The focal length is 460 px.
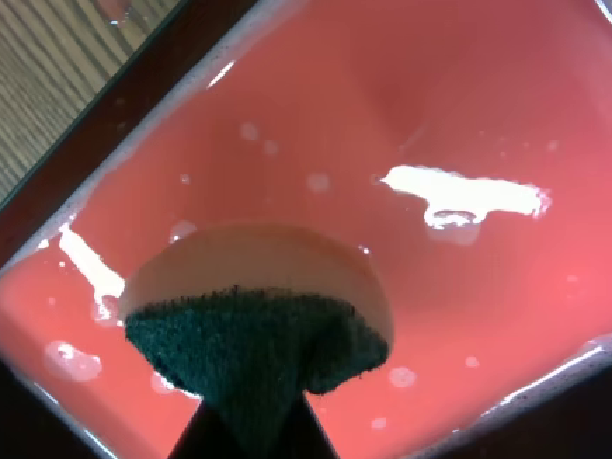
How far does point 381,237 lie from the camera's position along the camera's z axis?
168 millimetres

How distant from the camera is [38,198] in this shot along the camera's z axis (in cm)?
14.4

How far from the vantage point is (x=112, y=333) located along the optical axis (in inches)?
7.21

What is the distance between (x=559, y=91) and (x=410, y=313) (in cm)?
8.8

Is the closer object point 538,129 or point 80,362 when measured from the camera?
point 538,129

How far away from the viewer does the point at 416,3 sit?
0.474 ft

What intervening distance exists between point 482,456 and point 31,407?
187 millimetres

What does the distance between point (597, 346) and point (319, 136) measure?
12.6 centimetres

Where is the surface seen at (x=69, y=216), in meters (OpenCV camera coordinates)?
(-0.092, -0.005, 0.167)

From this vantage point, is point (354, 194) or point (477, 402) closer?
point (354, 194)

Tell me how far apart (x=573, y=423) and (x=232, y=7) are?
182 mm

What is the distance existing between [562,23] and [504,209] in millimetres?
58

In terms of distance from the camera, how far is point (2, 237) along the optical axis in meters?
0.148

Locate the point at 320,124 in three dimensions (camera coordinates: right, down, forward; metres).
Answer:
(0.004, -0.035, 0.156)

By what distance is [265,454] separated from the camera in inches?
2.69

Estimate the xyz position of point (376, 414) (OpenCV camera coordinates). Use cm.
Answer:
(2.9, 7.6, 19.0)

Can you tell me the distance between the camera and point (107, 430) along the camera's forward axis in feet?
0.648

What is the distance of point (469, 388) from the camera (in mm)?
184

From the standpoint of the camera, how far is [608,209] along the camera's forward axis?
161 millimetres

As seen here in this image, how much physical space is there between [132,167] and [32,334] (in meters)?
0.090

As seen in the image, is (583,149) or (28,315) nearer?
(583,149)
